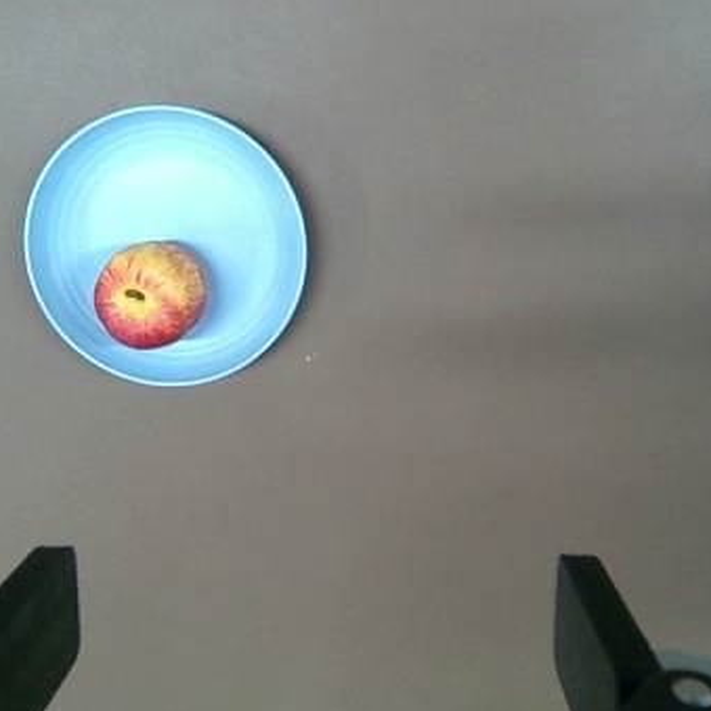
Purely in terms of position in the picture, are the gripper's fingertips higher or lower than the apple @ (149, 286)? In the picture, the gripper's fingertips appear lower than the apple @ (149, 286).
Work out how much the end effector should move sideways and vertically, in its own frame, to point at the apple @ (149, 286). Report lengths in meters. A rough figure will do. Go 0.14 m left and 0.03 m up.
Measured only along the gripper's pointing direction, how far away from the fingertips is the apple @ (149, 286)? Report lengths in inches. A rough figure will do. The apple @ (149, 286) is 15 in ahead.
